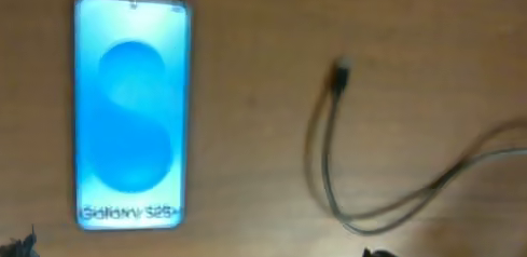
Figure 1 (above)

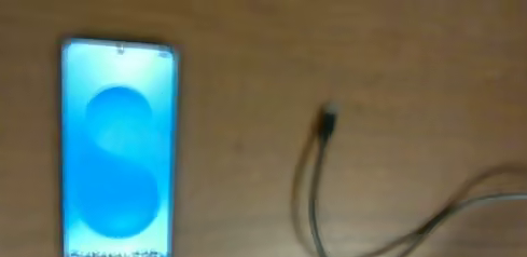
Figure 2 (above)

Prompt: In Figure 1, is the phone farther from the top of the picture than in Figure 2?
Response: no

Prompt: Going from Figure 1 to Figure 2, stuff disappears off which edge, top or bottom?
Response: bottom

